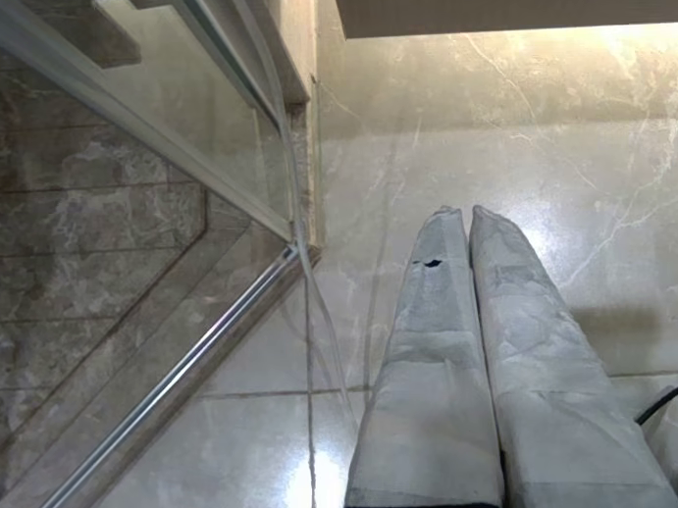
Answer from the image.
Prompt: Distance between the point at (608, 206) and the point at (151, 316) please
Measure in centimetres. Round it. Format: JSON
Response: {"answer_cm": 57}

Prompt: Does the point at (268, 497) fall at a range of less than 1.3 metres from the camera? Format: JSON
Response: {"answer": true}

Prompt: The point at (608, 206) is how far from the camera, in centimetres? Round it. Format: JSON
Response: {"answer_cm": 76}

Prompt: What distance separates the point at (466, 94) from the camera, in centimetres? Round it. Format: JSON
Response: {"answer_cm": 81}

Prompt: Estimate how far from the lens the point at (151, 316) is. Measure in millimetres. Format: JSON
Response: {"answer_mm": 793}

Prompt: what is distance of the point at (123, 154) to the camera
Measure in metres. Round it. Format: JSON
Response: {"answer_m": 0.83}

